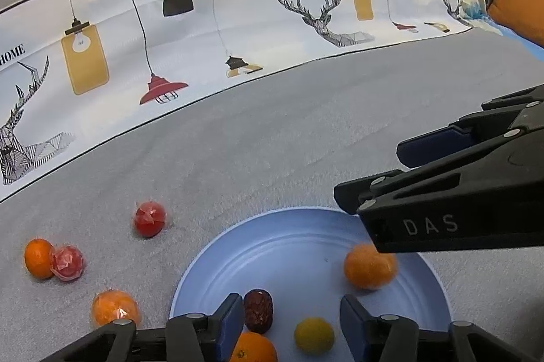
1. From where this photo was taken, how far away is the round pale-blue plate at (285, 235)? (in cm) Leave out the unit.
28.5
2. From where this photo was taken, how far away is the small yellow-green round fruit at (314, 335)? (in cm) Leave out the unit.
22.6
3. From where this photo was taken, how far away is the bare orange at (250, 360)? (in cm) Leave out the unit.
19.5
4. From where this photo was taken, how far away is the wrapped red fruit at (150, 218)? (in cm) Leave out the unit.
28.3
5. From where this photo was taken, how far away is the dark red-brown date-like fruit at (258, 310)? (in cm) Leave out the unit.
23.4
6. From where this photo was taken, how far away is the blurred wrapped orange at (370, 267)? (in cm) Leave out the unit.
24.5
